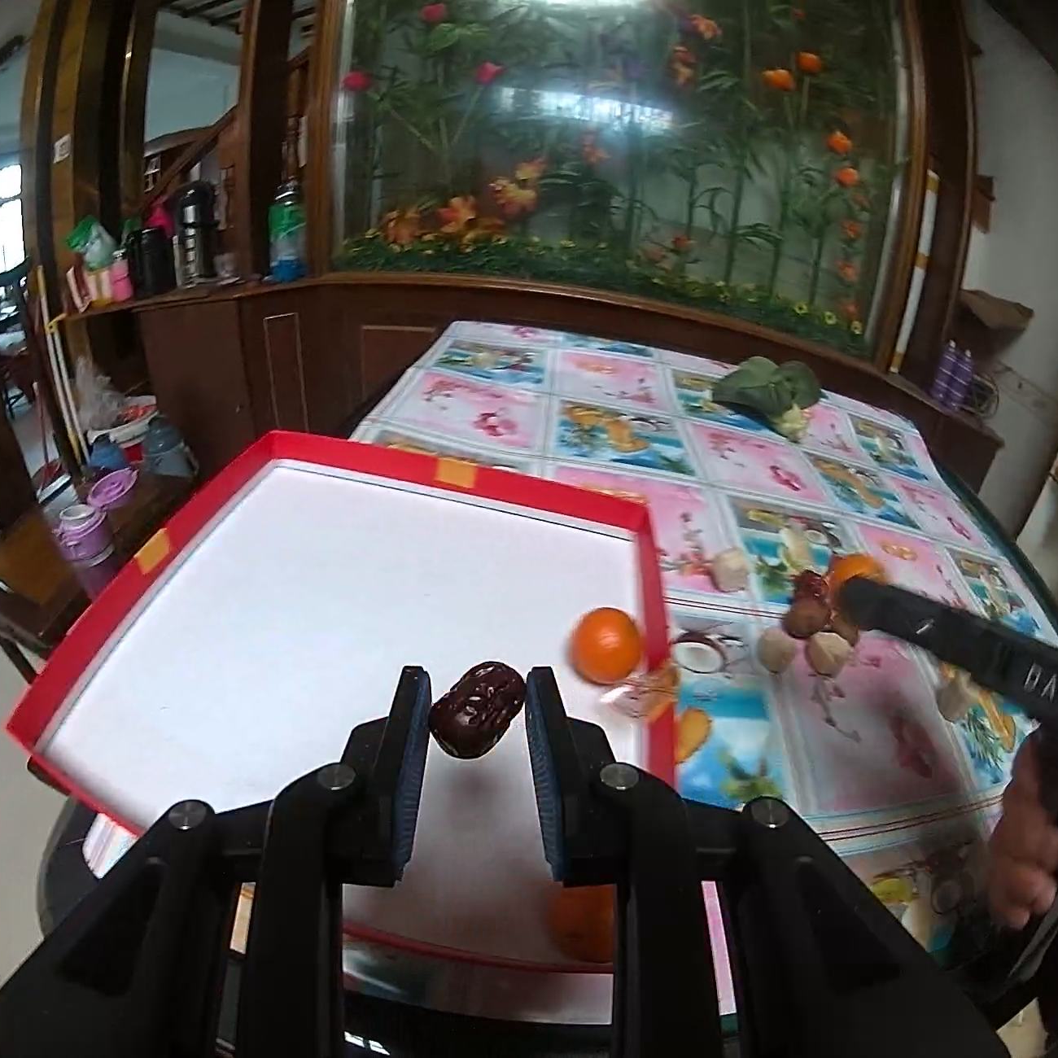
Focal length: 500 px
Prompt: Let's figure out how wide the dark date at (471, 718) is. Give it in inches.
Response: Somewhere near 0.7 inches.

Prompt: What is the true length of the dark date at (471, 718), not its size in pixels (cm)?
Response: Best guess, 2.7 centimetres.

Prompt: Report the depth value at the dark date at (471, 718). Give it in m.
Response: About 0.114 metres.

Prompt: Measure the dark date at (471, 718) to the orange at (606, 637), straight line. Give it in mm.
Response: Looks like 114 millimetres.

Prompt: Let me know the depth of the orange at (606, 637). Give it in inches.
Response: Its depth is about 8.4 inches.

